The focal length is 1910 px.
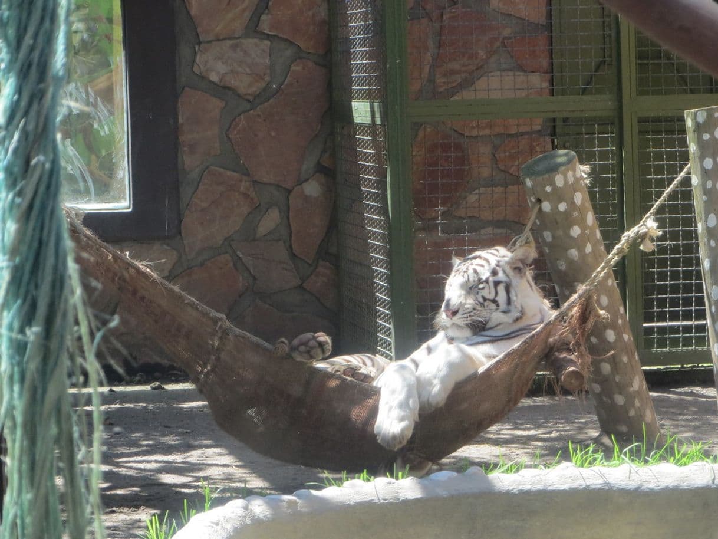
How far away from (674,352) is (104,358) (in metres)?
3.22

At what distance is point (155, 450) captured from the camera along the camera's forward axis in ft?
27.7

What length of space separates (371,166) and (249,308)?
151 centimetres

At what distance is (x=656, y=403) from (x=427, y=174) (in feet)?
5.84

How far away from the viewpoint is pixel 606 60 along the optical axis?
1046cm

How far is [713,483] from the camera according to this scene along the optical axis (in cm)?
475

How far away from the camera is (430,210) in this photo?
416 inches

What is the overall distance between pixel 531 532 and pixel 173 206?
624 centimetres

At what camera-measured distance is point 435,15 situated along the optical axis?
10.3 m

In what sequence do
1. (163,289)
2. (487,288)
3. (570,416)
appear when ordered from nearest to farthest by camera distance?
(163,289), (487,288), (570,416)

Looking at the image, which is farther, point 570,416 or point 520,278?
point 570,416

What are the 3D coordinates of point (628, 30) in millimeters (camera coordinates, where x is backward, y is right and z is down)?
(-9883, 1393, -1235)

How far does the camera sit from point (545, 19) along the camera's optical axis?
34.4ft

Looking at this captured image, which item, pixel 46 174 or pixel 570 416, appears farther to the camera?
pixel 570 416

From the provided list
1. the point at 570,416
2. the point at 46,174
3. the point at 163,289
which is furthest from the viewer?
the point at 570,416

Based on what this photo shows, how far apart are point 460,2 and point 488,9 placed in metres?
0.16

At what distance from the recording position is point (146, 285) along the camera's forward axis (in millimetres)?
6027

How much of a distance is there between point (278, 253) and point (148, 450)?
2760mm

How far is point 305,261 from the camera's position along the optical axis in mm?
11094

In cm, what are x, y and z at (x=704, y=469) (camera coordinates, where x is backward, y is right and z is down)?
(-482, 87, 50)

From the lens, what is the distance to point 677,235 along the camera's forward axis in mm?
11445

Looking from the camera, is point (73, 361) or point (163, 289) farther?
point (163, 289)

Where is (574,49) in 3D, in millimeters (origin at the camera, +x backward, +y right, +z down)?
(-10641, 1198, -1225)
